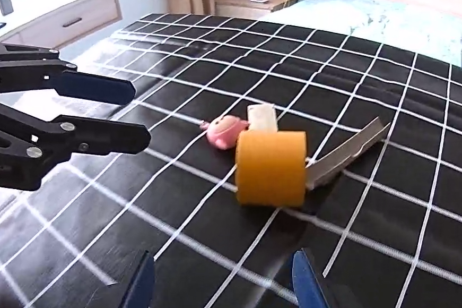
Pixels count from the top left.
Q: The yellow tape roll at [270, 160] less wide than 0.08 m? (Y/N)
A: Y
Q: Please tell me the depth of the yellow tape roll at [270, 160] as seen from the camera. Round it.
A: Depth: 19 cm.
